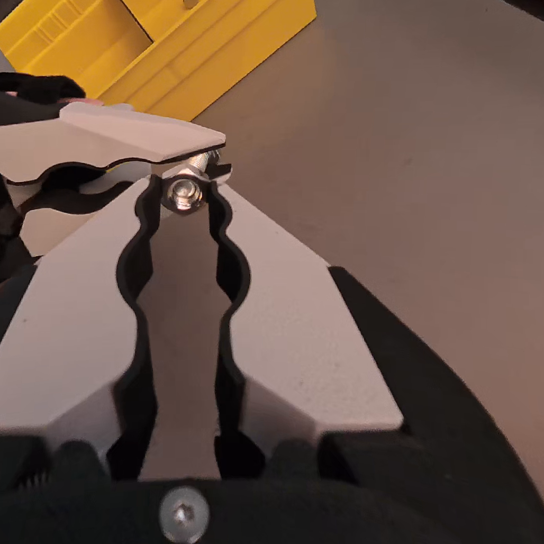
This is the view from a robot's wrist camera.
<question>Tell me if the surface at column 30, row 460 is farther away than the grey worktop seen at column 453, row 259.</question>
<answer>No.</answer>
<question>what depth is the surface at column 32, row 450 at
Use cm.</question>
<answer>5.9 cm.</answer>
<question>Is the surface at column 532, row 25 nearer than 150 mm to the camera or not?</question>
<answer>No.</answer>
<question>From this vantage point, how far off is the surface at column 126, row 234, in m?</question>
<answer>0.098 m.</answer>
